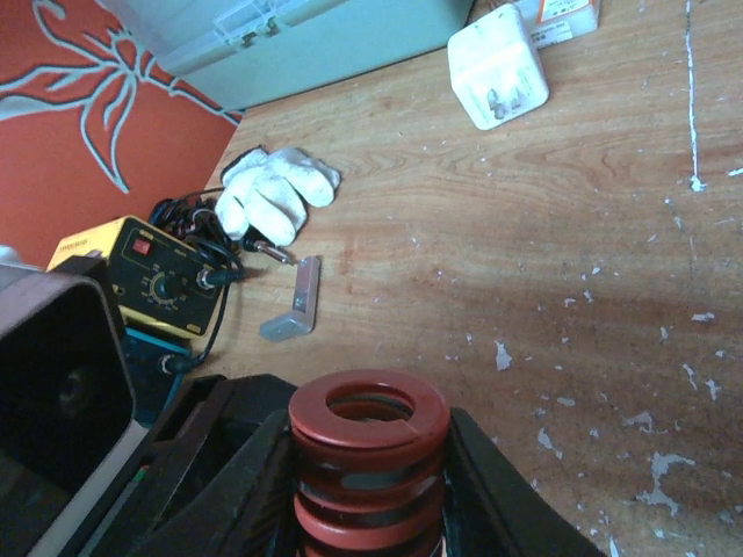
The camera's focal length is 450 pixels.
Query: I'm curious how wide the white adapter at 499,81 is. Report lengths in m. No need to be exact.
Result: approximately 0.06 metres
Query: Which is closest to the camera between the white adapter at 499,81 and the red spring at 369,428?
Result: the red spring
